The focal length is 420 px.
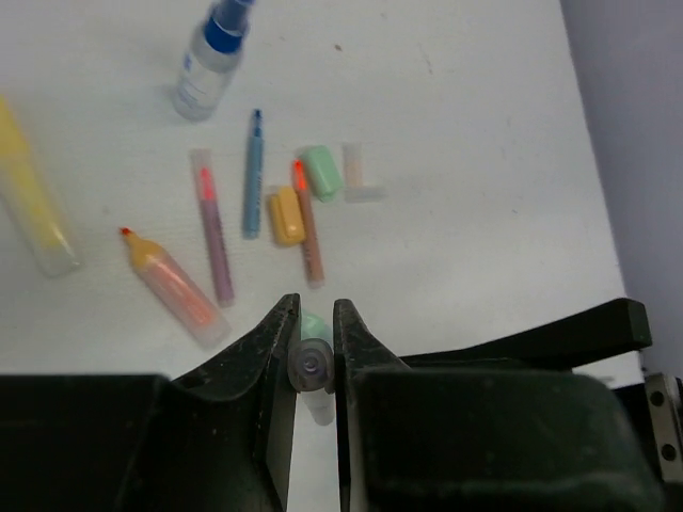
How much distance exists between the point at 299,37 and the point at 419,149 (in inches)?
6.14

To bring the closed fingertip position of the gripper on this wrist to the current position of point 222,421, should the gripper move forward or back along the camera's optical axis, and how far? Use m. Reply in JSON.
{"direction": "back", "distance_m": 0.100}

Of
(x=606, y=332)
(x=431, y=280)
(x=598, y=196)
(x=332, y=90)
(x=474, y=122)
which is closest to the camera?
(x=606, y=332)

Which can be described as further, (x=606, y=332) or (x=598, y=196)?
(x=598, y=196)

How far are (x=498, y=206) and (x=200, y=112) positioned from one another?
0.334m

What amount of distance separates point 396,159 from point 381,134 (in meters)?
0.028

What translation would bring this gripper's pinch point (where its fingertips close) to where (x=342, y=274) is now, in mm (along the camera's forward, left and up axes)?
(217, -13, 4)

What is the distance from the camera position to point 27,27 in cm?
27.4

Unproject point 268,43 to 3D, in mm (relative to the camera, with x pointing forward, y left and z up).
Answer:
(357, 56, 186)

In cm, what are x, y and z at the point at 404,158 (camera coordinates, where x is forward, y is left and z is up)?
(41.4, -7.1, 10.0)

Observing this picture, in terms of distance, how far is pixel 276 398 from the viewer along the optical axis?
0.090m

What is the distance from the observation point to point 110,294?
0.281 meters

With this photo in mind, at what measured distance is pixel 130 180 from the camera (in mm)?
294

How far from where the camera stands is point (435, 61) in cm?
44.9

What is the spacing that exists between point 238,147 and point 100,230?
120mm

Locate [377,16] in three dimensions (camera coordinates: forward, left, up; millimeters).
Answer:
(417, -44, 244)

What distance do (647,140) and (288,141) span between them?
0.519m

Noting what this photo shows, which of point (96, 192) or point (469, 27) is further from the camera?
point (469, 27)

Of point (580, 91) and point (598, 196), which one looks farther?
point (580, 91)

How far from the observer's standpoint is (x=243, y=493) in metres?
0.070

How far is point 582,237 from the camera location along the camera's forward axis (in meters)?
0.543

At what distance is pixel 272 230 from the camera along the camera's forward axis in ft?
1.116

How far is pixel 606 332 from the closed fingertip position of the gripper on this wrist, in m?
0.126

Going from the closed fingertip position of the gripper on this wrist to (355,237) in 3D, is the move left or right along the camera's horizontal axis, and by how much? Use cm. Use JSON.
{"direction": "right", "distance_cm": 2.5}

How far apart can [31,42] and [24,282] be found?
159 millimetres

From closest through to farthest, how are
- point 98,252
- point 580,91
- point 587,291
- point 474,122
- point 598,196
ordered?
point 98,252 → point 474,122 → point 587,291 → point 598,196 → point 580,91

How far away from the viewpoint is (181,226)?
1.009 feet
